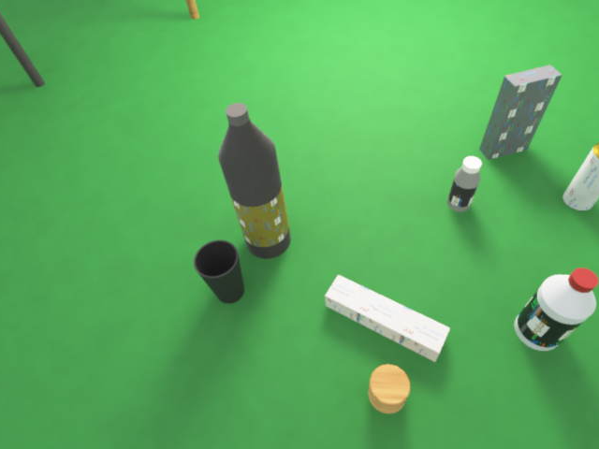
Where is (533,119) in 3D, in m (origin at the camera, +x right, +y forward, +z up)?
(0.467, 0.835, 0.210)

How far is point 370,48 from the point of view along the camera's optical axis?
119.8 cm

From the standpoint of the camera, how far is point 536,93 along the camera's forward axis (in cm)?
78.1

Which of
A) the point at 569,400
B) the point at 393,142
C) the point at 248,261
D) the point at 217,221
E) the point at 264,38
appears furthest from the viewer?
the point at 264,38

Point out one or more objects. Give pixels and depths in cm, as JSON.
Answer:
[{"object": "bottle", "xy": [464, 184], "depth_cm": 76.3}, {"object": "cup", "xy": [218, 264], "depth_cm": 73.1}, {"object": "cylinder", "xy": [388, 388], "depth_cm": 58.5}]

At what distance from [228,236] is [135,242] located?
0.190 meters

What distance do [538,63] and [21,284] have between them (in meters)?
1.307

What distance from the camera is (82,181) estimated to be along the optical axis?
0.965 m

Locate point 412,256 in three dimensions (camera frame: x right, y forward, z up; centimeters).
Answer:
(20.8, 77.0, -5.9)

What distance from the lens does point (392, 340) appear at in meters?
0.678

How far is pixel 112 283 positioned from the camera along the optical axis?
789 mm

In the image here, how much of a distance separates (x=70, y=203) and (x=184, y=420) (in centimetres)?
55.9

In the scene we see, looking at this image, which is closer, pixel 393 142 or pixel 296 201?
pixel 296 201

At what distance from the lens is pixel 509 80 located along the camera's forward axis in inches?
30.13

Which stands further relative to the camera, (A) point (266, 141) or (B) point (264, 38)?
(B) point (264, 38)

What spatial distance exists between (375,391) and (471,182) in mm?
409

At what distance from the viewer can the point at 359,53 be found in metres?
1.185

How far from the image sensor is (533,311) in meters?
0.607
